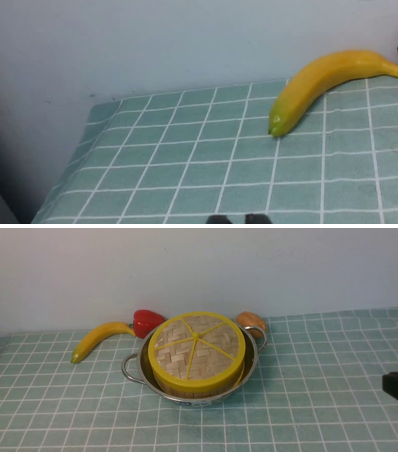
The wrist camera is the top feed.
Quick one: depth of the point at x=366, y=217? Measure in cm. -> The point at x=366, y=217 sits about 36.2 cm away.
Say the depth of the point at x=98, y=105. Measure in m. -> About 0.671 m from the camera.
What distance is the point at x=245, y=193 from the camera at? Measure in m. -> Depth: 0.424 m.
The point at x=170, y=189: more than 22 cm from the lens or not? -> Yes.
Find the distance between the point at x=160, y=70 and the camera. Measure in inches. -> 25.0 in or so.
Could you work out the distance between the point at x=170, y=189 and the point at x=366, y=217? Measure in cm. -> Roughly 19.1 cm.
